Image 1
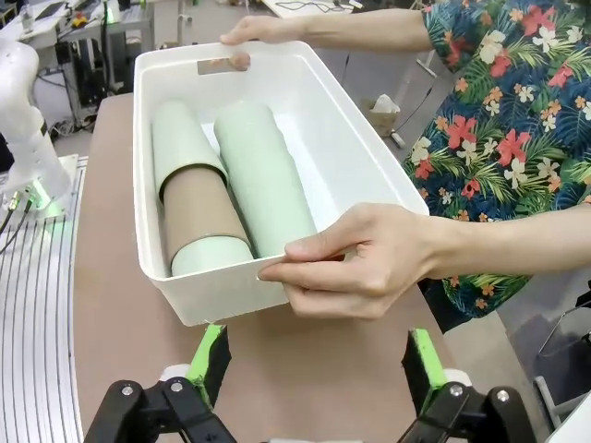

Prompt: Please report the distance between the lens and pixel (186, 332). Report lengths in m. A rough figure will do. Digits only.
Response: 0.47

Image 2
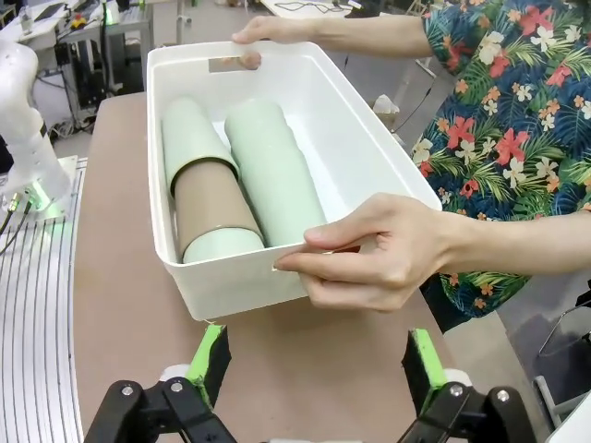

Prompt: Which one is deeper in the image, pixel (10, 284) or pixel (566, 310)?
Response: pixel (566, 310)

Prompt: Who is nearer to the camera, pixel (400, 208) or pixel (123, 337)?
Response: pixel (400, 208)

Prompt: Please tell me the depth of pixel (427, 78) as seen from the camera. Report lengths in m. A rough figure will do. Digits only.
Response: 3.48

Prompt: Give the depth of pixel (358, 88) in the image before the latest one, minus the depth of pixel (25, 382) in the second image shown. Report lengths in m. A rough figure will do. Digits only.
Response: 2.48

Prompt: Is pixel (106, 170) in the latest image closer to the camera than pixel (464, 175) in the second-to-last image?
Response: no

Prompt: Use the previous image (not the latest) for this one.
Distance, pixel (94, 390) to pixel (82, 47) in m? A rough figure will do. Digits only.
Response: 2.48

